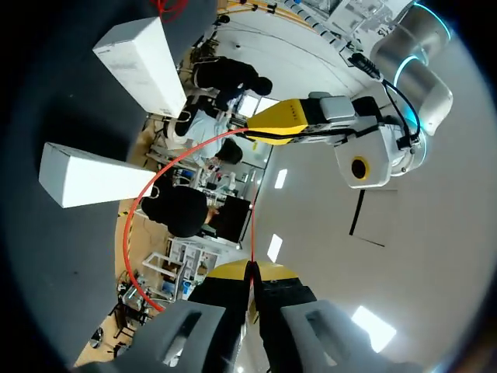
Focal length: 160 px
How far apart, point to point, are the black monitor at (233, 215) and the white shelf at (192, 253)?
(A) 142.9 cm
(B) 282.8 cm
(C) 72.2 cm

B

